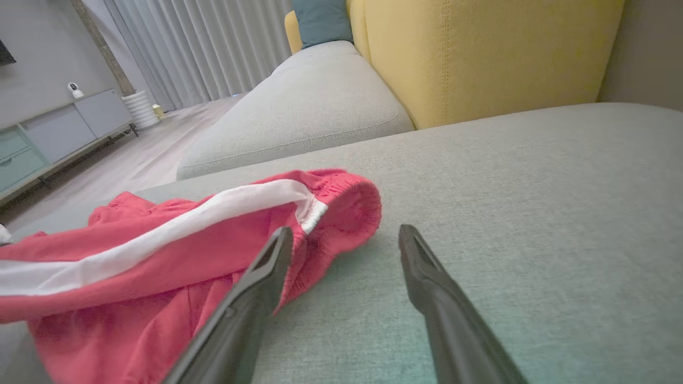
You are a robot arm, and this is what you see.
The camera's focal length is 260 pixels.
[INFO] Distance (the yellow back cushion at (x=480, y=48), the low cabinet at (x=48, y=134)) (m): 2.767
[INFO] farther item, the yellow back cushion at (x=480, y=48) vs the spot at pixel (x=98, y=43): spot at pixel (x=98, y=43)
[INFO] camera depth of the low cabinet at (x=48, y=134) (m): 1.808
